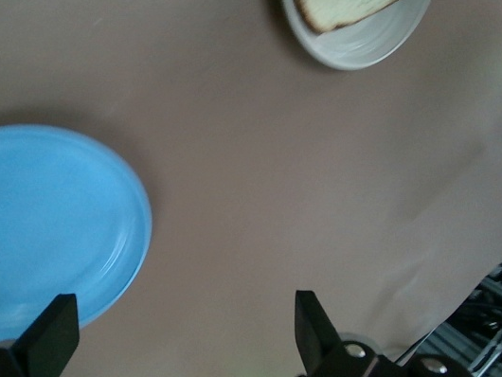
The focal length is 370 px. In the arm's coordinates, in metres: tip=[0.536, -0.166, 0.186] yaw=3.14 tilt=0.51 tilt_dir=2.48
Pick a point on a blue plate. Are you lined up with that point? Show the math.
Blue plate: at (9, 234)
Spot straight below the gripper: (116, 163)
Gap right in the picture ≈ -0.093 m
Gap up in the picture ≈ -0.048 m
Picture right, in the arm's axes = (cos(yaw), sin(yaw)) = (cos(3.14), sin(3.14)) = (-1.000, 0.002)
Picture up, in the arm's axes = (-sin(yaw), cos(yaw)) = (-0.002, -1.000)
Move = gap right × picture right + gap up × picture up = -0.093 × (-1.000, 0.002) + (-0.048) × (-0.002, -1.000) = (0.093, 0.048) m
Goal = tip + move = (0.536, -0.166) + (0.093, 0.048) = (0.629, -0.118) m
Distance to move = √(0.093² + 0.048²) = 0.105 m
Lined up (within 0.02 m)? 0.105 ≥ 0.02, so no
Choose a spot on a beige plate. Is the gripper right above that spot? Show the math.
Beige plate: at (361, 39)
Spot straight below the gripper: (116, 163)
Gap right in the picture ≈ 0.276 m
Gap up in the picture ≈ 0.088 m
Picture right, in the arm's axes = (cos(yaw), sin(yaw)) = (cos(3.14), sin(3.14)) = (-1.000, 0.002)
Picture up, in the arm's axes = (-sin(yaw), cos(yaw)) = (-0.002, -1.000)
Move = gap right × picture right + gap up × picture up = 0.276 × (-1.000, 0.002) + 0.088 × (-0.002, -1.000) = (-0.276, -0.087) m
Goal = tip + move = (0.536, -0.166) + (-0.276, -0.087) = (0.260, -0.253) m
Distance to move = √((-0.276)² + (-0.087)²) = 0.289 m
Lined up (within 0.02 m)? 0.289 ≥ 0.02, so no
